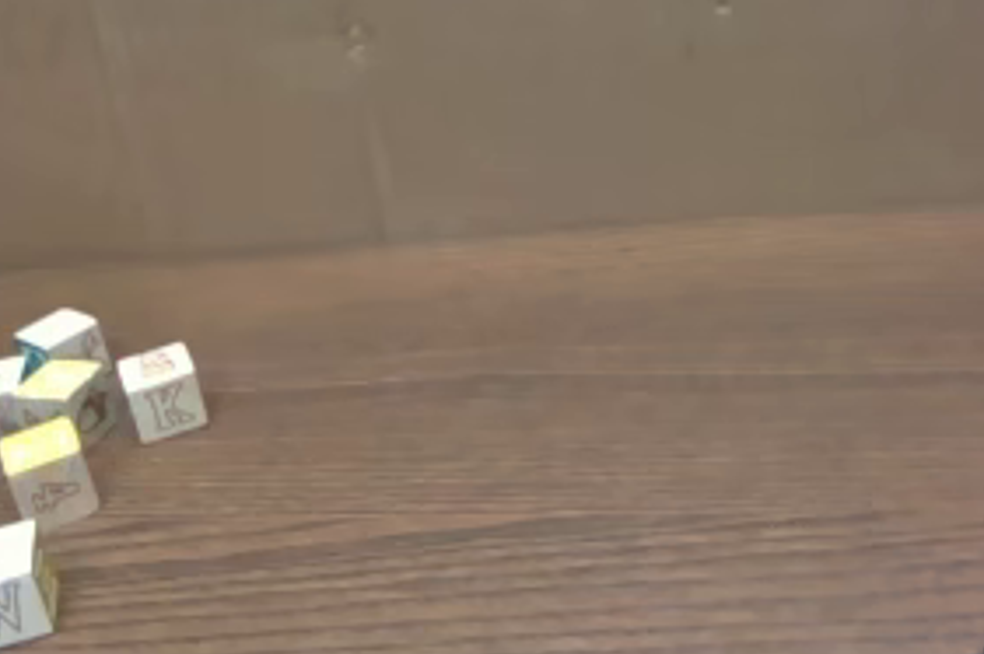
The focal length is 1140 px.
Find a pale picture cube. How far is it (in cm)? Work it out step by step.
Position in the image: (155, 372)
Edge pixels: (150, 350), (174, 430)
Span in pixels = √((174 − 150)² + (430 − 350)²) = 84 px
Physical span ≈ 3.7 cm
Distance from the camera = focal length × physical span ÷ span in pixels = 1140 × 3.7 ÷ 84 = 50.2 cm
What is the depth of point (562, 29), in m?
0.591
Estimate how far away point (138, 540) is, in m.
0.436
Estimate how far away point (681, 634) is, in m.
0.348
